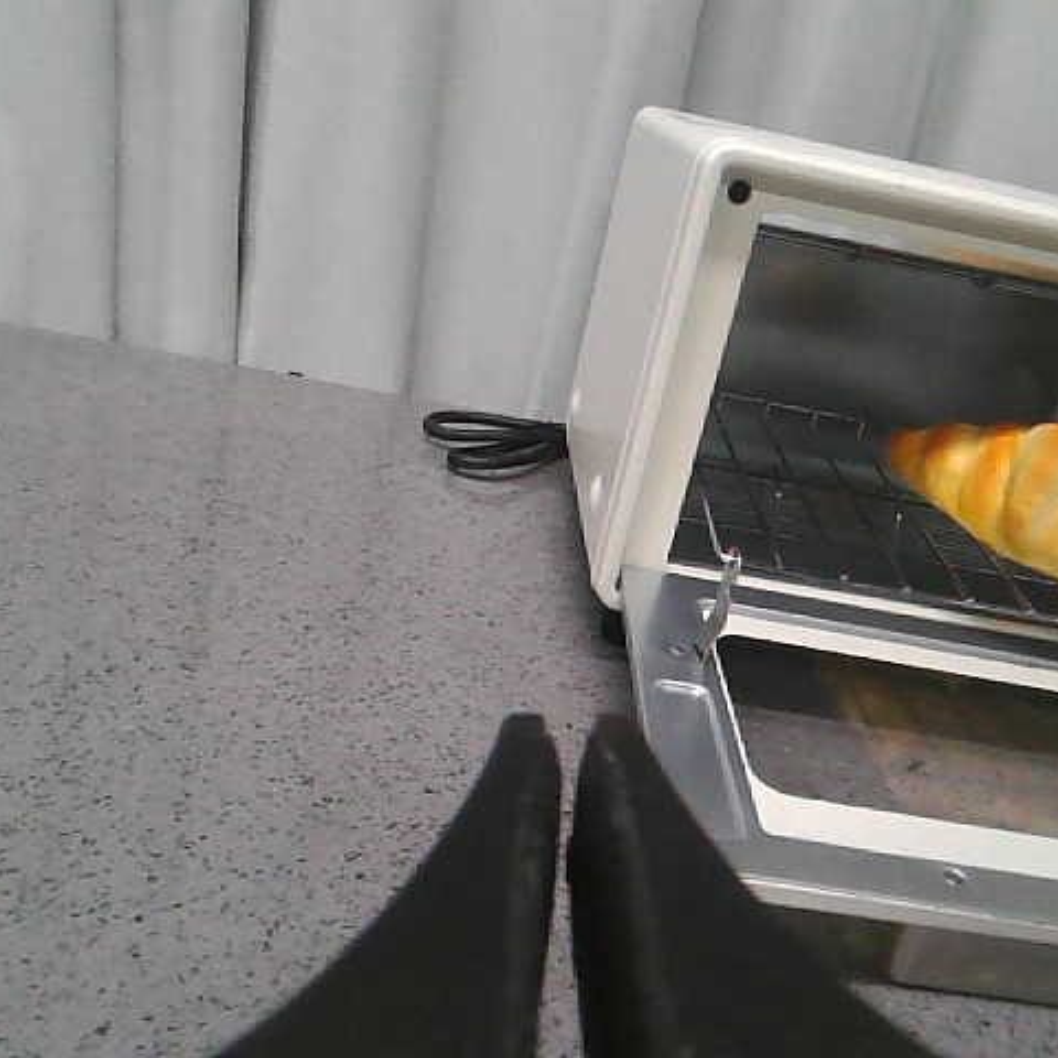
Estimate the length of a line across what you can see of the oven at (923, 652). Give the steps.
Real span ≈ 25.6 cm
Endpoints: (923, 168), (923, 984)
Span in the image = 984 − 168 = 816 px
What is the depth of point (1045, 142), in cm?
66.2
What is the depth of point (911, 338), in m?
0.610
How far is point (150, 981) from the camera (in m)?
0.261
